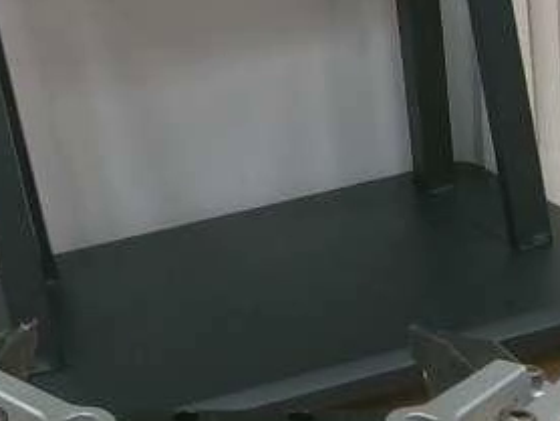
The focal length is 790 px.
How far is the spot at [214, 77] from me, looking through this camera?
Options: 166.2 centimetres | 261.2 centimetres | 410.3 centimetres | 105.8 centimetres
105.8 centimetres
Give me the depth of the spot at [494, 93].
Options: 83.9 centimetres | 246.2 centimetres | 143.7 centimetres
83.9 centimetres
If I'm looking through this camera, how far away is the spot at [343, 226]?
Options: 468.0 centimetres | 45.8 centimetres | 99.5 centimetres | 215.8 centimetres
99.5 centimetres
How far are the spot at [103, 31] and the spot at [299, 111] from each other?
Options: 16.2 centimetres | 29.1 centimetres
29.1 centimetres
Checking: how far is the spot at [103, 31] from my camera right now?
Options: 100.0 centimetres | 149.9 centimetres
100.0 centimetres
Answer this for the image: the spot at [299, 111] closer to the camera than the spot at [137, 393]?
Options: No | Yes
No
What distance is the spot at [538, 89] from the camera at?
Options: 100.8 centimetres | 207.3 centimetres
100.8 centimetres
